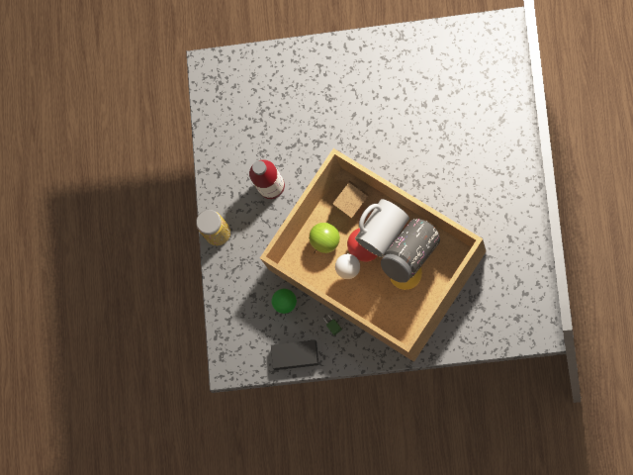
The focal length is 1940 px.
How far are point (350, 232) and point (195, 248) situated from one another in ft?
2.768

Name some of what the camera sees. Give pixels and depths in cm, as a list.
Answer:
- ball (347, 266): 432.9 cm

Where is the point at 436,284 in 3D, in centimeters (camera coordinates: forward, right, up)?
(438.0, 27.2, -10.6)

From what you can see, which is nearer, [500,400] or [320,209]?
[320,209]

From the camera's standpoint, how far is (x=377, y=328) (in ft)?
13.965

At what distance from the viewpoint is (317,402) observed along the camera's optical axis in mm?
5030

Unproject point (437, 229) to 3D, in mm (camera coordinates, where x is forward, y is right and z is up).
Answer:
(4410, 276, 19)

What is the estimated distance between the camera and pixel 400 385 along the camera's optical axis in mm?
5008

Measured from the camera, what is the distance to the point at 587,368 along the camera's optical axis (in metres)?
4.945

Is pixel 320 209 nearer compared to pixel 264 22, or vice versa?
pixel 320 209

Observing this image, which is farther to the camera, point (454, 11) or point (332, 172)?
point (454, 11)

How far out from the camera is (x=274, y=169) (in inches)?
172.52

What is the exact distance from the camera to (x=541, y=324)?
14.190ft

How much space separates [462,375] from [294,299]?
2.533 ft

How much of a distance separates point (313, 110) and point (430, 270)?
0.478m

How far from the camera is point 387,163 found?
4469 mm

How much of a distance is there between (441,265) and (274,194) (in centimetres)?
42.0

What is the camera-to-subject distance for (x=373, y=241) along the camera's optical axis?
427.2 centimetres
